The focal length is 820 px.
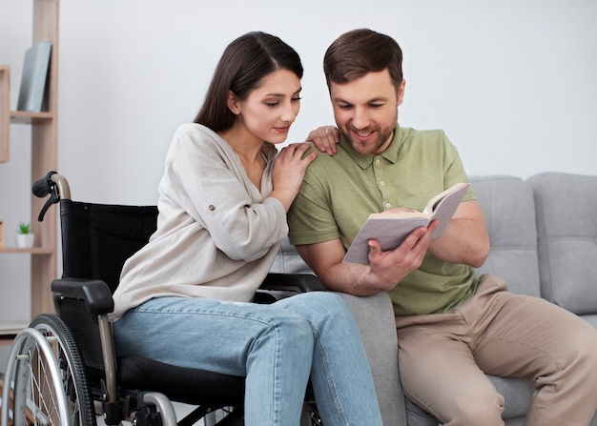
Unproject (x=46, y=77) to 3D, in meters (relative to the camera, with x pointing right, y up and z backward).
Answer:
(-0.92, 0.49, -2.99)

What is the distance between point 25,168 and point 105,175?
0.99 feet

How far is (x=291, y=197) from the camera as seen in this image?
1968 millimetres

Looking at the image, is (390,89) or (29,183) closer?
(390,89)

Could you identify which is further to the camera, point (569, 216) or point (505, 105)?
point (505, 105)

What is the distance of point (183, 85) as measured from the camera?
11.0 ft

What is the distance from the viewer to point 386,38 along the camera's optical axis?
6.87 ft

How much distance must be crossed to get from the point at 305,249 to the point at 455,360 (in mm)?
470

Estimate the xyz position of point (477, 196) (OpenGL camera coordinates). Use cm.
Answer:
(62, 6, -283)

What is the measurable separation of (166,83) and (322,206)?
4.89 ft

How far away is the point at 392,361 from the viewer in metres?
1.93

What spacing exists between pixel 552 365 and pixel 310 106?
1871 millimetres

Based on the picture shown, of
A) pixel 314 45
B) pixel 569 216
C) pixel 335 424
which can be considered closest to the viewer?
pixel 335 424

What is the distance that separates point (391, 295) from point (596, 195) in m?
1.25

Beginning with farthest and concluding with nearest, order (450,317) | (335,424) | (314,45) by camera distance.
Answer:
(314,45), (450,317), (335,424)

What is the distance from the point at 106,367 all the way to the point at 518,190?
173 centimetres

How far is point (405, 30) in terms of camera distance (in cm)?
367

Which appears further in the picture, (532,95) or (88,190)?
(532,95)

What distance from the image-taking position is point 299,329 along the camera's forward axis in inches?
60.4

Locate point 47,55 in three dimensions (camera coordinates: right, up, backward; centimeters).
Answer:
(-91, 57, -295)

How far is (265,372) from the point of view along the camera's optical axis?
1477mm

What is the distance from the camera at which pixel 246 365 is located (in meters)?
1.55

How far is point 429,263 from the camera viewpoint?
2.11 meters
